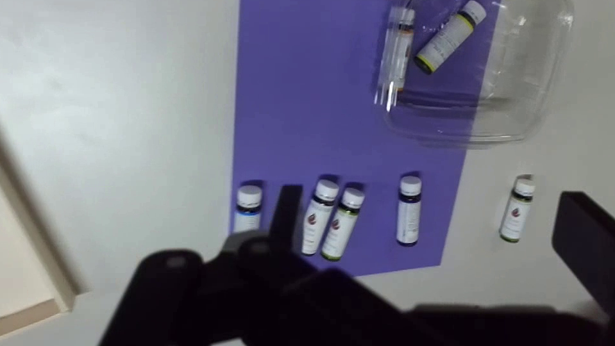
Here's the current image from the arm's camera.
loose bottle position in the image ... (515, 214)
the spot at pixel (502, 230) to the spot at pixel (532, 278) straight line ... 0.121 meters
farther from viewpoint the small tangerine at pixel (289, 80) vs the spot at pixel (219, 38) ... not in frame
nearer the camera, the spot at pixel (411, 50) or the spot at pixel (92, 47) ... the spot at pixel (92, 47)
